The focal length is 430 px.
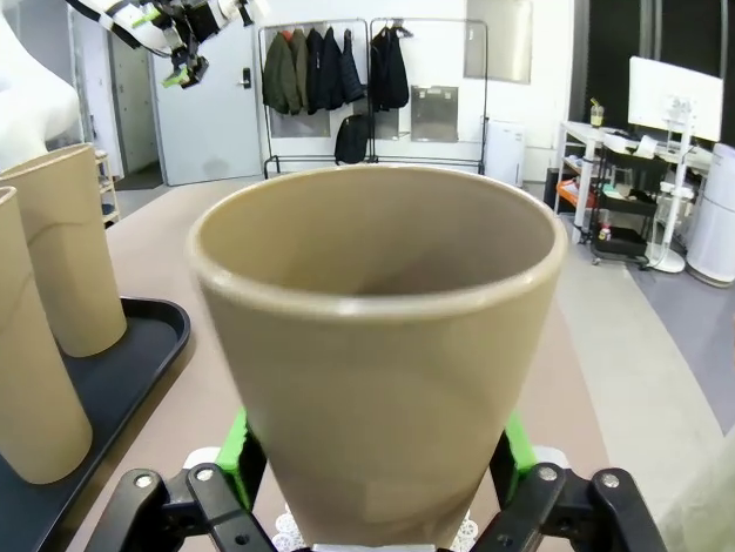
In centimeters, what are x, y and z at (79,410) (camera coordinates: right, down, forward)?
(-17.7, 8.1, 20.9)

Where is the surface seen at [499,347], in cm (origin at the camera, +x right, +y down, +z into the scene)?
(2.2, 1.2, 6.7)

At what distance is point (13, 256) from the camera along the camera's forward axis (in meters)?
0.149

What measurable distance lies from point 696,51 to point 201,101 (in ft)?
16.016

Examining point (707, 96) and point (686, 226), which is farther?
point (686, 226)

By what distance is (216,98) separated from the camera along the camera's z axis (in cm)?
373.5

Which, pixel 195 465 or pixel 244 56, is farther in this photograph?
pixel 244 56

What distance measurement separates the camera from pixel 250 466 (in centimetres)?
10.6

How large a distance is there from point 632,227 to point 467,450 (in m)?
2.851

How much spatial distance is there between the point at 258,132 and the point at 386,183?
4136mm

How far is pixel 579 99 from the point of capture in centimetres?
330.7

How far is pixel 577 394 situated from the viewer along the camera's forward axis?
0.255 m

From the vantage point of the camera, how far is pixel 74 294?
0.870 feet

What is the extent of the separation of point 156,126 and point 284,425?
4.700 m

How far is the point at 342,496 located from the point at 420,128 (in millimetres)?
3861

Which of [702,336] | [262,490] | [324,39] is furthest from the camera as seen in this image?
[324,39]

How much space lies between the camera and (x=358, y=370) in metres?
0.062

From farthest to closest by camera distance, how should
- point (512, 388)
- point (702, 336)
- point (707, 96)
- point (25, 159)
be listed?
point (707, 96) → point (702, 336) → point (25, 159) → point (512, 388)

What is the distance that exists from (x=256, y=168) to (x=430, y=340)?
4301 millimetres

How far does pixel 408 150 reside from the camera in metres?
3.785

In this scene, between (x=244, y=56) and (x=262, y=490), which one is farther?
(x=244, y=56)

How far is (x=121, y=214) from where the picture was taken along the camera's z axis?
10.827ft

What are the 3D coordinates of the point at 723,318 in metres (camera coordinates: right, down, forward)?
(1.951, 0.216, 1.728)
